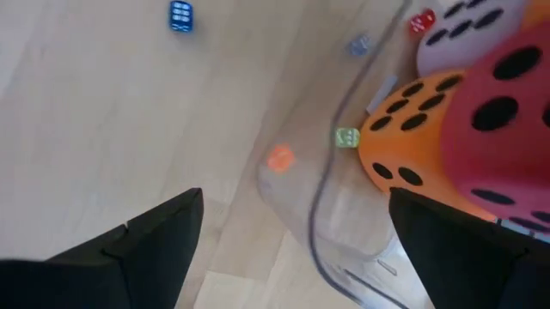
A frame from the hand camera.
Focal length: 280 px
If the tiny blue die at (180, 12) and the red die at (423, 21) traded places, would the tiny blue die at (180, 12) then be on the left or right of the red die at (423, 21) in the photo?
=> right
To protect a centred gripper from the tiny blue die at (180, 12), on which side should a bumper pad go, right or left?
=> left
